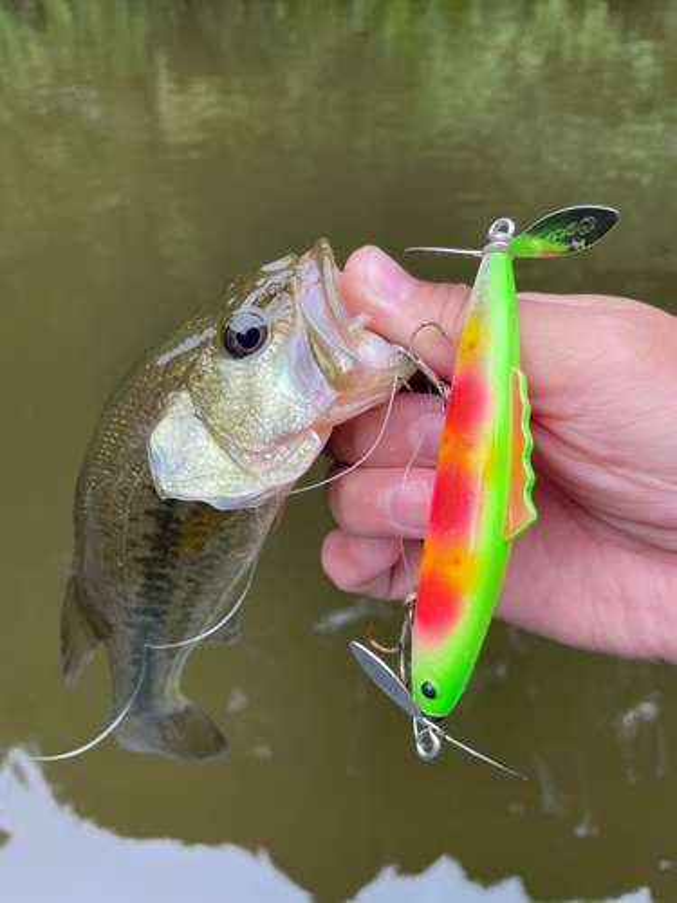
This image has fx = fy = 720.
(1) camera to the largemouth bass at pixel <206, 477> distance pls
Options: 324 mm | 170 mm
Solution: 170 mm
(2) distance from camera to the fishing lure at pixel <475, 483>?
Options: 288 mm | 139 mm | 67 mm
Solution: 139 mm
(3) Out of pixel <488, 540> and pixel <145, 730>, which is closer in?
Options: pixel <145, 730> | pixel <488, 540>
Solution: pixel <488, 540>
